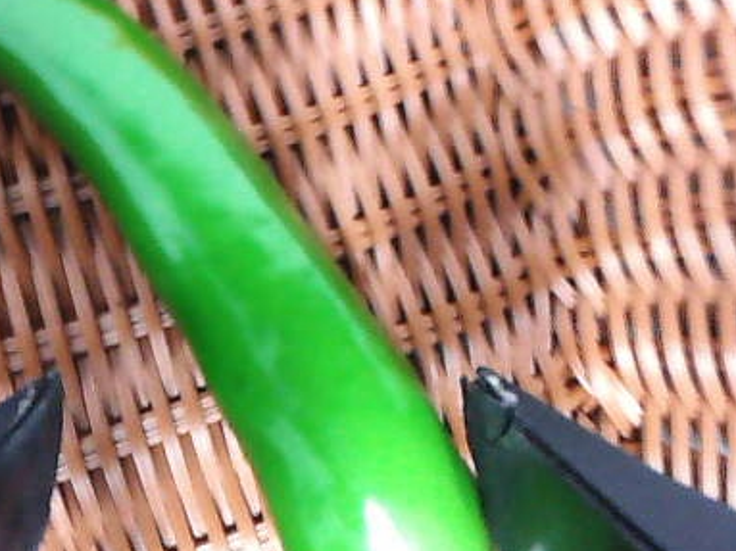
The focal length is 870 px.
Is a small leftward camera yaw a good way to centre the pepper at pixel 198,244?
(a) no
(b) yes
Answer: (b) yes
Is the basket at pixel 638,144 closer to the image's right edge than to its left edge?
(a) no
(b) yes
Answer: (b) yes
